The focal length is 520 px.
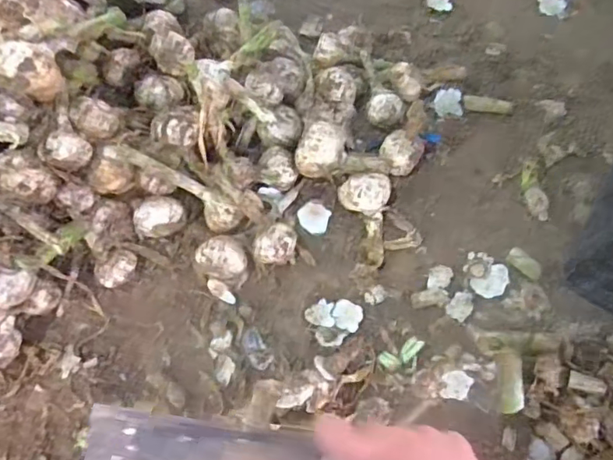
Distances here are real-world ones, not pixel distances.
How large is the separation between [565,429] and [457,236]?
210 mm

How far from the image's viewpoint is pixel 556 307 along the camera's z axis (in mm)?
519

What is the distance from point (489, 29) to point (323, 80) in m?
0.231

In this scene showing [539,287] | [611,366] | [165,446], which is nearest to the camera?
[165,446]

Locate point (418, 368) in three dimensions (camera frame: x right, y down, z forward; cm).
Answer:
(10.9, 13.4, 50.1)

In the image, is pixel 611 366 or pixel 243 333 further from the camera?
pixel 243 333

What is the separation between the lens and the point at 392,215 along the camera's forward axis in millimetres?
571

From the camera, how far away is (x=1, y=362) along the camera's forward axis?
0.561 m

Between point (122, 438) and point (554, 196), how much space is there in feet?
1.566

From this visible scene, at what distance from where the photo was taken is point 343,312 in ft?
1.757

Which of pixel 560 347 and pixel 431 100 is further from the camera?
pixel 431 100

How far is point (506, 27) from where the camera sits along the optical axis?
0.640 m

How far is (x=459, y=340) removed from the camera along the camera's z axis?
50.5 cm

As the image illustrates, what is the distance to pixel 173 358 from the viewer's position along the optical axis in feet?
1.851

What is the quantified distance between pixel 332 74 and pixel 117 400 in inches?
16.49

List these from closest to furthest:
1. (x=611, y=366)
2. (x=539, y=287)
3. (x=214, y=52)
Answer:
(x=611, y=366), (x=539, y=287), (x=214, y=52)

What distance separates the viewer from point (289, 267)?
56.8 centimetres

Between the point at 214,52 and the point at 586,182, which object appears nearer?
the point at 586,182

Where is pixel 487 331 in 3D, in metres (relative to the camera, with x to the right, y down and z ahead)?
(0.175, 0.099, 0.495)

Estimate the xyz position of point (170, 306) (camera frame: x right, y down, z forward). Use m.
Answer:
(-0.146, 0.083, 0.580)

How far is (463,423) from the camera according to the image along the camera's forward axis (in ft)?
1.577

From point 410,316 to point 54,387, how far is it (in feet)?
1.252

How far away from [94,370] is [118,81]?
308mm
